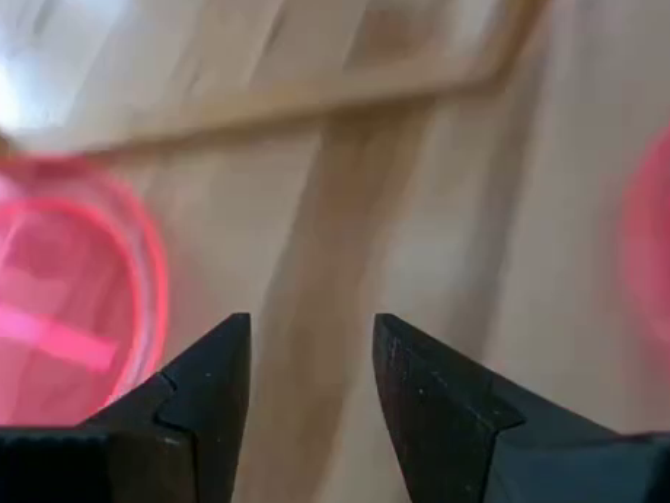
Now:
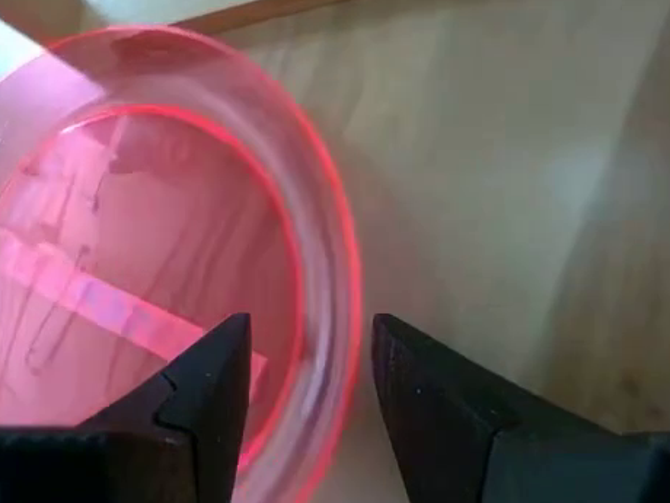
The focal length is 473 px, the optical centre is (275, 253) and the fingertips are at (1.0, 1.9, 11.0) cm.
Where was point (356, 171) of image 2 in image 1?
[171, 247]
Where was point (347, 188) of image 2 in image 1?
[166, 260]
